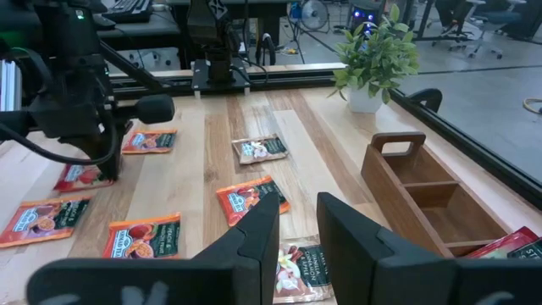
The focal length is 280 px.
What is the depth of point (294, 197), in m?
0.347
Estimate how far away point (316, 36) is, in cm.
440.5
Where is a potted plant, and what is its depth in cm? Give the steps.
Location: (377, 54)
Edges: (334, 84), (412, 43)
Size in the image = √((412 − 334)² + (84 − 43)²) = 88 px
Real size ≈ 14.4 cm
Distance from the camera = focal length × real size ÷ size in the image = 280 × 14.4 ÷ 88 = 45.8 cm
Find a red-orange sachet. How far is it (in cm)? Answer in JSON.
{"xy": [240, 196], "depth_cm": 34.1}
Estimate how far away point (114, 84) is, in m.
0.604
